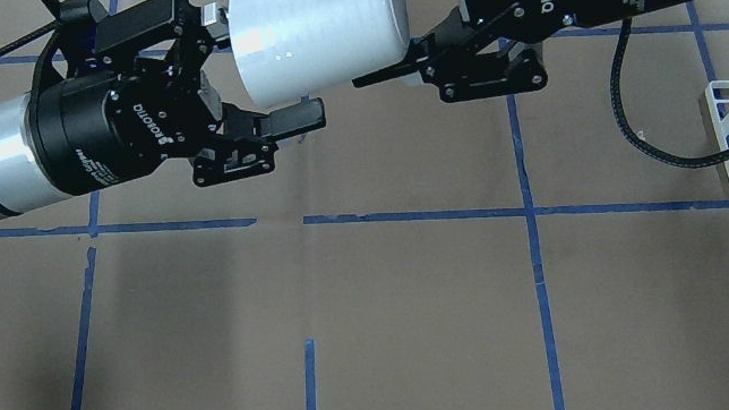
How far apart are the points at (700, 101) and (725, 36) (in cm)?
10.2
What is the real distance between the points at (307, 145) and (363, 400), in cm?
30.0
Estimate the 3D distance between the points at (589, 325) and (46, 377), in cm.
56.9
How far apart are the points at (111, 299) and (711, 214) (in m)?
0.661
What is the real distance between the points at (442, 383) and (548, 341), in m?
0.119
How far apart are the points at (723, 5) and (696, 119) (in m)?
0.177
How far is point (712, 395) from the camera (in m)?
0.781
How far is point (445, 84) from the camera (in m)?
0.448
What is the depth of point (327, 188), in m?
0.901
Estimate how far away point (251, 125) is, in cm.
54.5
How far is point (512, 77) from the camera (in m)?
0.441
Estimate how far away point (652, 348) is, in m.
0.801
